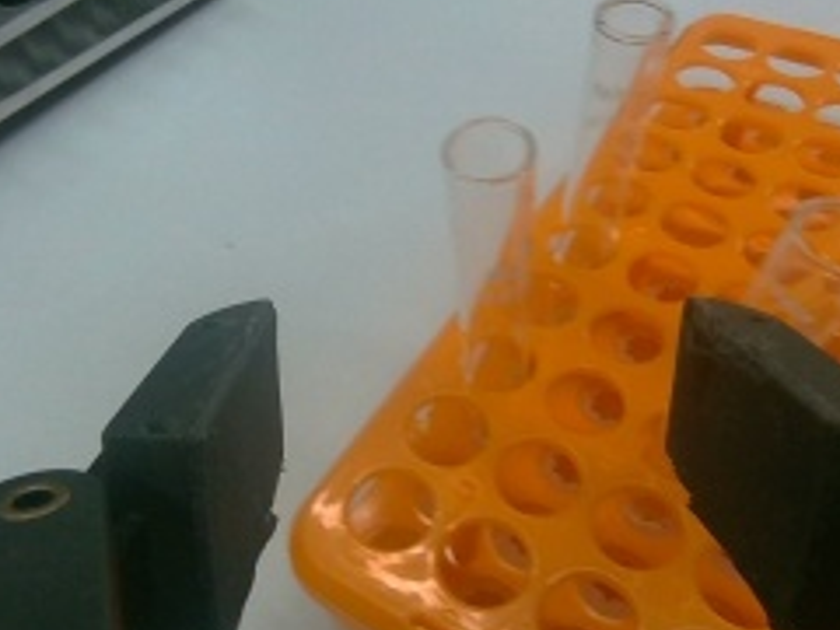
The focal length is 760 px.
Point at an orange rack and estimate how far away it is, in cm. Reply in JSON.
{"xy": [509, 551], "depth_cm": 15.3}
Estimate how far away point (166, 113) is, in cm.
33.6
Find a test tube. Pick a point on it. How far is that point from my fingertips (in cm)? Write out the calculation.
Where the fingertips would meet: pixel (482, 408), depth ≈ 11.2 cm
Test tube: pixel (488, 145), depth ≈ 12.5 cm
Forward = object depth - fingertip depth = 12.5 - 11.2 = 1.3 cm
Right of the fingertips ≈ 0.2 cm
Down from the fingertips ≈ -4.3 cm
Distance = sqrt(forward^2 + right^2 + down^2) = sqrt(1.3^2 + 0.2^2 + (-4.3)^2) = 4.5 cm
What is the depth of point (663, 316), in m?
0.184
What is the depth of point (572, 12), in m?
0.366
